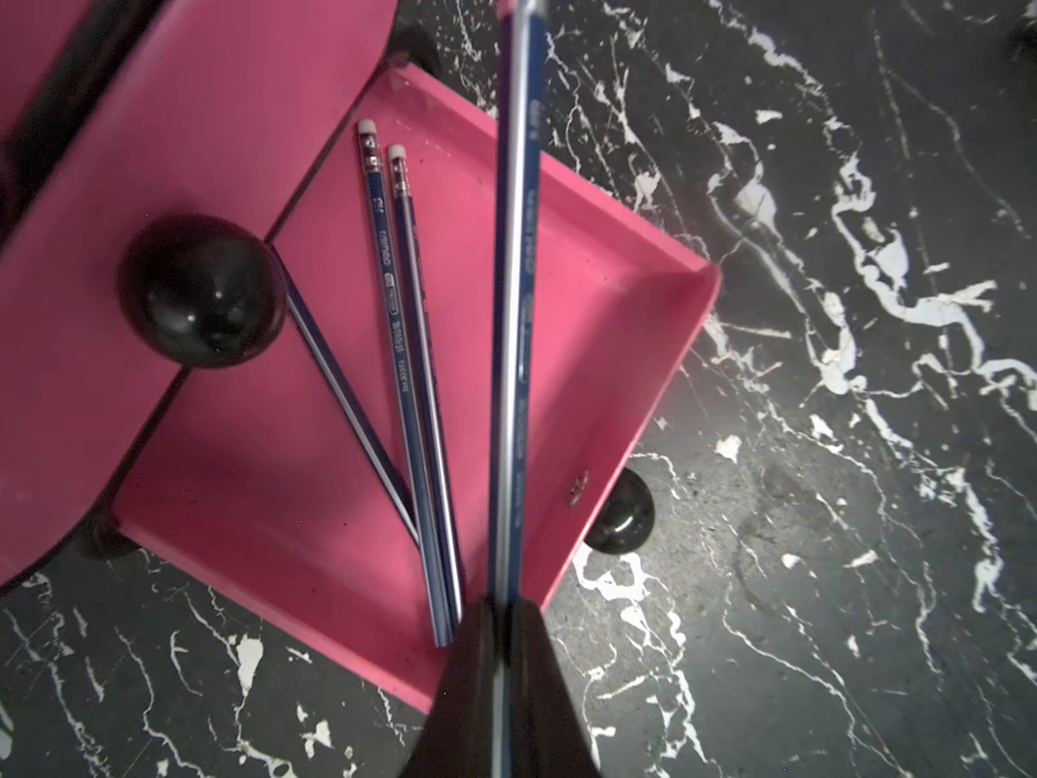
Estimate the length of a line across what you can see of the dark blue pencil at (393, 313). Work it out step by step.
Real span ≈ 18.8 cm
Edges: (364, 120), (445, 646)
Span in pixels = √((445 − 364)² + (646 − 120)²) = 532 px
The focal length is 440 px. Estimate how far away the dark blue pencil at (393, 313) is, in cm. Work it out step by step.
Distance = focal length × real span / span in pixels = 440 × 18.8 / 532 = 15.5 cm
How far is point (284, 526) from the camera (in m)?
0.17
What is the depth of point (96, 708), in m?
0.18
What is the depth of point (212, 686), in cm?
18.4
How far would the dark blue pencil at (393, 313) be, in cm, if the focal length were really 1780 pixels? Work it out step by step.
Distance = focal length × real span / span in pixels = 1780 × 18.8 / 532 = 62.9 cm
